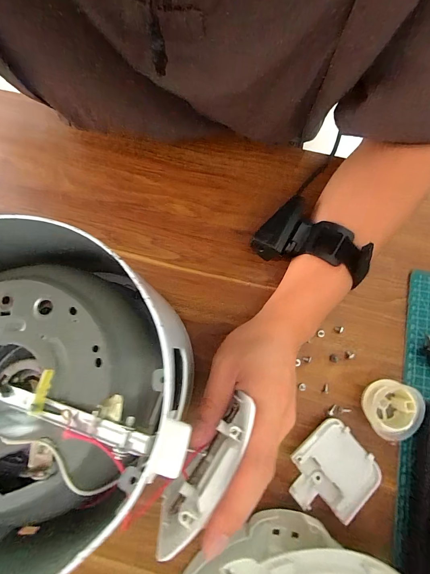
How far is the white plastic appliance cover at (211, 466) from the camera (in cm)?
18.3
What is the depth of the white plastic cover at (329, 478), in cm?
26.7
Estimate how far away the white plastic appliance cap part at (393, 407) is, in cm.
27.0
